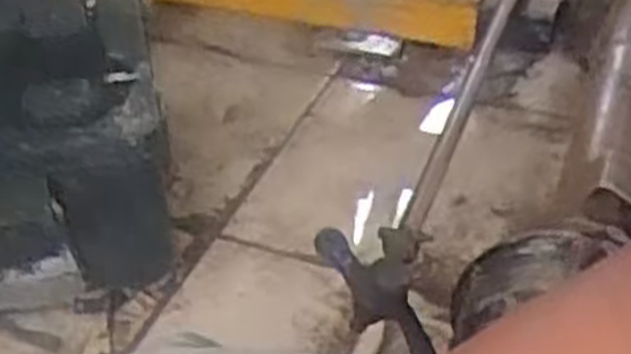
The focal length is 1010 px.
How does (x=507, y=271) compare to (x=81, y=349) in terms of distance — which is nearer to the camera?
(x=507, y=271)

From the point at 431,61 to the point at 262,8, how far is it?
0.258 metres

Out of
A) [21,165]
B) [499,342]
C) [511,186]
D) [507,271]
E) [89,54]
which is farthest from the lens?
[511,186]

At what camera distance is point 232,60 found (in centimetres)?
154.3

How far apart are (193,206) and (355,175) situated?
288 millimetres

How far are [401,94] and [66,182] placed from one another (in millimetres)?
622

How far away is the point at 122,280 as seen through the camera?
1.145 meters

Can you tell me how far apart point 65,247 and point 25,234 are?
0.165ft

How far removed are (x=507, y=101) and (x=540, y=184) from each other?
0.176 meters

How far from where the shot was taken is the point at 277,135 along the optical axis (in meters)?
1.405

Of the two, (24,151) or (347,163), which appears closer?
(24,151)

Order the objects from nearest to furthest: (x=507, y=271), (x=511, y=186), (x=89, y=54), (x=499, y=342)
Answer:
(x=499, y=342) → (x=507, y=271) → (x=89, y=54) → (x=511, y=186)

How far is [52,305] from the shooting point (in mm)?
1121

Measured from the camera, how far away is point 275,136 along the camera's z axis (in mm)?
1403

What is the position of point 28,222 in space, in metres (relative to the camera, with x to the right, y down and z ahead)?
(-0.303, 0.048, 1.044)

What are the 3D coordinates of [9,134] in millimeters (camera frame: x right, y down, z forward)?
(-310, -44, 1003)

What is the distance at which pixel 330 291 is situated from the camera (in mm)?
1161

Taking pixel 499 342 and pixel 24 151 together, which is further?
pixel 24 151

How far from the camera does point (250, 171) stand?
1339mm

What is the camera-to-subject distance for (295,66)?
152.2 cm

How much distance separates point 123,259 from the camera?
44.36 inches

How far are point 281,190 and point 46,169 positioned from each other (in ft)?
1.253

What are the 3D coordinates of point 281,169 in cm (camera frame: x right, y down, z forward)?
(-4.4, -0.9, 131.9)
